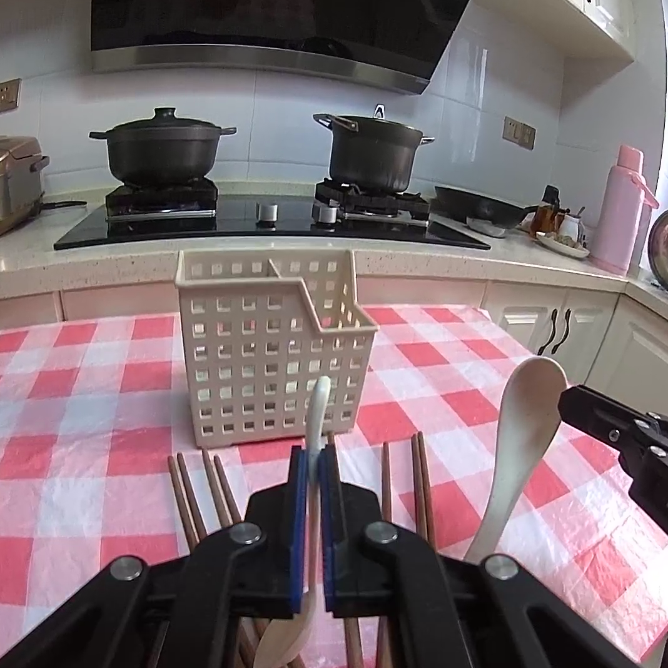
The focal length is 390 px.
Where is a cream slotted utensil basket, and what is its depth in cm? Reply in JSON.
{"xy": [268, 323], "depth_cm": 26.7}
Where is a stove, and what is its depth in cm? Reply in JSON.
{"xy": [191, 210], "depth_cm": 64.5}
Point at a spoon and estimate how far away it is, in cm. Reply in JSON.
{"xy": [528, 407], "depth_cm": 17.3}
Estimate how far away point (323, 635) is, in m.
0.185
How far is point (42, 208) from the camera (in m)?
0.715
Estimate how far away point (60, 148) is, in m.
0.755
